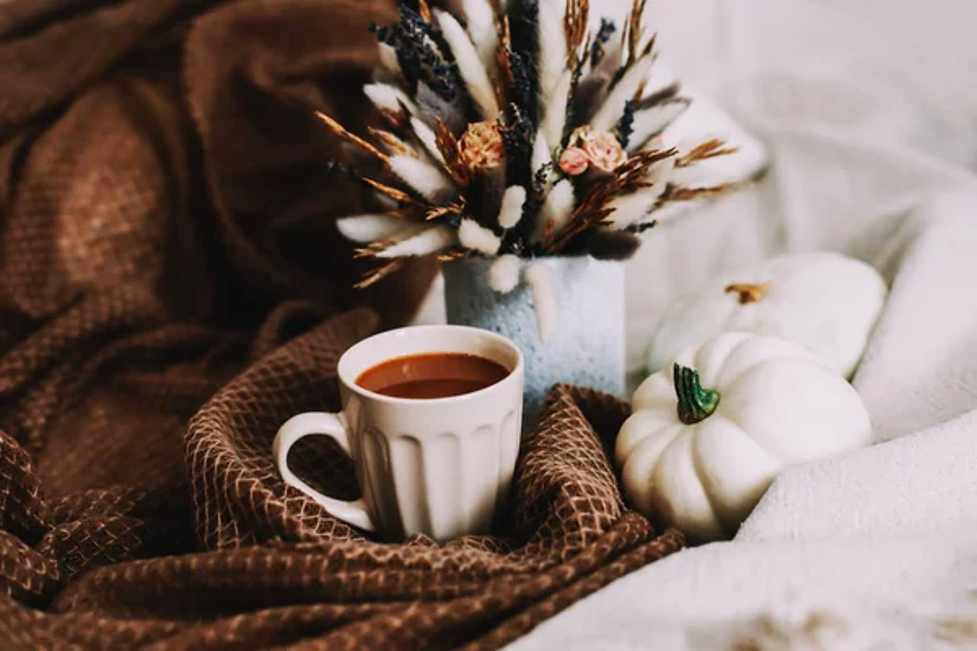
Determine whether the blue-grey vase at pixel x=573, y=329 is narrower than 18 centimeters. Answer: Yes.
What's the span of the white pumpkin at pixel x=730, y=430 along its longest direction, in centimeters? Answer in a sentence. Answer: I'd guess 11.5 centimeters.
Not the length, the width: how wide is the white ceramic mug at pixel x=420, y=440, in centimeters? Tell me briefly. Answer: roughly 11.5 centimeters
how far is it the blue-grey vase at pixel x=573, y=329 to the white ceramic mug at pixel x=420, y=440
Use centimeters. Tell me briefly. Answer: approx 14.7 centimeters
